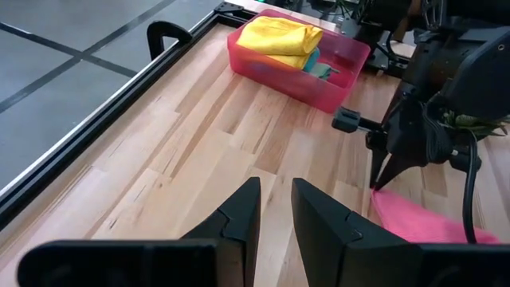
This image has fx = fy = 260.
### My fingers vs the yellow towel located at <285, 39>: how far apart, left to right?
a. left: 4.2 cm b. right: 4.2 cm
b.

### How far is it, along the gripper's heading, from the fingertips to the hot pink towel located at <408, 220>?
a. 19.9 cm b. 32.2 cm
a.

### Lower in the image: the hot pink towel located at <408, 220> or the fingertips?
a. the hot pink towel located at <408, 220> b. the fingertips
a.

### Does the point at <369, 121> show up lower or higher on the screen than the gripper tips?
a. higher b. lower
a.

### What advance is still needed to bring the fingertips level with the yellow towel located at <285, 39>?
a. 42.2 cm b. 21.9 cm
a.

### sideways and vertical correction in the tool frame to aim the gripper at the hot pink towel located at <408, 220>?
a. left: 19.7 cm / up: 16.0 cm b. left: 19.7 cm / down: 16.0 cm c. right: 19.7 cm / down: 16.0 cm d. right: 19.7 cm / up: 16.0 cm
c.

